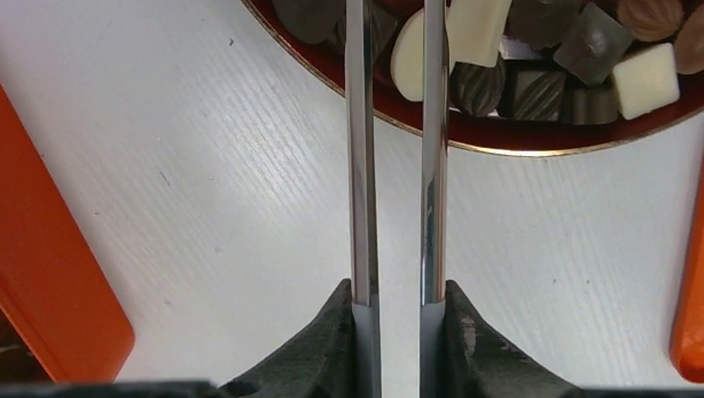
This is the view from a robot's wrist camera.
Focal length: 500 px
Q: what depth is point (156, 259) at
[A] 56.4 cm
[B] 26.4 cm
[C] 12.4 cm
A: B
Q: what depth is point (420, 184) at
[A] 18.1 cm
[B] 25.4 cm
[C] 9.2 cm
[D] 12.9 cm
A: B
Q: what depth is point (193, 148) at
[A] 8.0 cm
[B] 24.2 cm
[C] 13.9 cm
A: B
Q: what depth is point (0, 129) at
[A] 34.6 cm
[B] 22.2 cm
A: B
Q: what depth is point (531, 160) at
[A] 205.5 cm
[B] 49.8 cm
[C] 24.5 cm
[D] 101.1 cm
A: C
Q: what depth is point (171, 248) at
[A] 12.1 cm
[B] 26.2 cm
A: B
